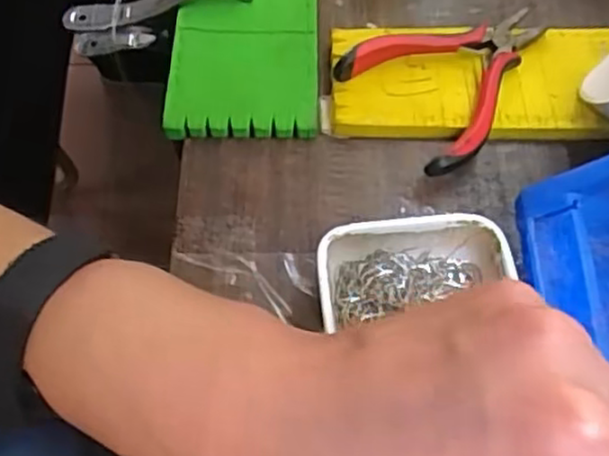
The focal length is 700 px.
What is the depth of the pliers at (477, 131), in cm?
36.8
